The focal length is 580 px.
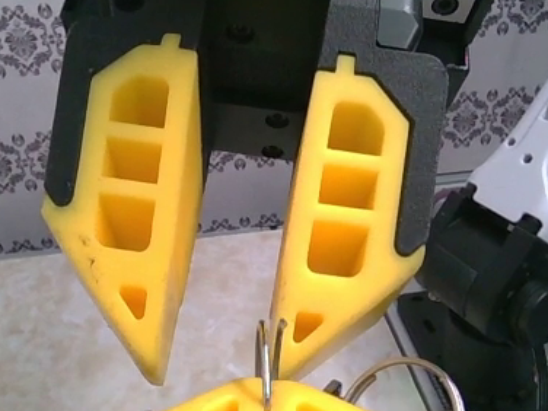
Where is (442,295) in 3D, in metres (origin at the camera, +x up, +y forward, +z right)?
(-0.057, 0.367, 0.107)

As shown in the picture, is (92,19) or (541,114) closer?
(92,19)

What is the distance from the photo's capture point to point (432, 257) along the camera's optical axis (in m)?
0.37

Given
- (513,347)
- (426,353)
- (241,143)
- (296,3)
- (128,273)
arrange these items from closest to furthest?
(128,273)
(296,3)
(241,143)
(513,347)
(426,353)

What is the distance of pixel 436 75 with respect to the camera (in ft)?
0.37

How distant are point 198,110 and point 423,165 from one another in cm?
4.8

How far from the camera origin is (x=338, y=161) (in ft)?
0.35

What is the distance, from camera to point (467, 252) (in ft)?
1.16

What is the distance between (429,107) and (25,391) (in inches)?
17.02

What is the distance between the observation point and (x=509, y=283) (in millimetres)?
332

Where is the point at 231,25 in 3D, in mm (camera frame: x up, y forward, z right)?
(42, 132, -10)

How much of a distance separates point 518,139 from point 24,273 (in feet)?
1.55

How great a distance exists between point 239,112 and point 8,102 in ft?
1.72

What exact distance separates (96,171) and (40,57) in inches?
20.96

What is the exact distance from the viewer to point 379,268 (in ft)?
0.34

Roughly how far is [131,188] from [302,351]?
43mm

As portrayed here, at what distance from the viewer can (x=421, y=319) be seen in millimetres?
486

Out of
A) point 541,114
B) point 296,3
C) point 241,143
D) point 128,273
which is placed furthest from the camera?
point 541,114

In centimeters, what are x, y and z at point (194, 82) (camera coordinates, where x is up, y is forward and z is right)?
(2.4, 11.3, -1.6)

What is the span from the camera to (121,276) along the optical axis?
0.10 metres

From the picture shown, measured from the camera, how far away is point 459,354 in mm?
395

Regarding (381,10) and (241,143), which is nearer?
(381,10)

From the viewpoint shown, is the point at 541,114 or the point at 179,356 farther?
the point at 179,356
